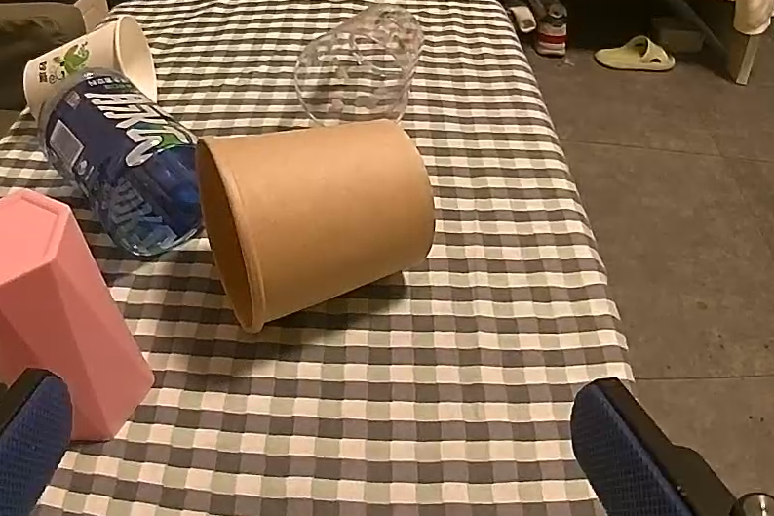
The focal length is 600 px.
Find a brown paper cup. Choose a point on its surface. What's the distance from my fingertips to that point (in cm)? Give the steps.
Where the fingertips would meet: at (327, 369), depth ≈ 12.9 cm
Brown paper cup: at (320, 217), depth ≈ 23.8 cm
Forward = object depth - fingertip depth = 23.8 - 12.9 = 10.9 cm
Right of the fingertips ≈ -0.2 cm
Down from the fingertips ≈ -3.1 cm
Straight-line distance = sqrt(forward^2 + right^2 + down^2) = sqrt(10.9^2 + (-0.2)^2 + (-3.1)^2) = 11.3 cm
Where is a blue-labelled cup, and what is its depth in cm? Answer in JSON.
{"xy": [125, 158], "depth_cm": 27.3}
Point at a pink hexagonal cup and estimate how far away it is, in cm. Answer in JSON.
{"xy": [44, 314], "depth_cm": 19.2}
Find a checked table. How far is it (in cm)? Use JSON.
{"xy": [325, 475], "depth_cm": 22.1}
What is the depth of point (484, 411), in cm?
23.9
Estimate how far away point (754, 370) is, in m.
0.789
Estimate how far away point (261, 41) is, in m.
0.498
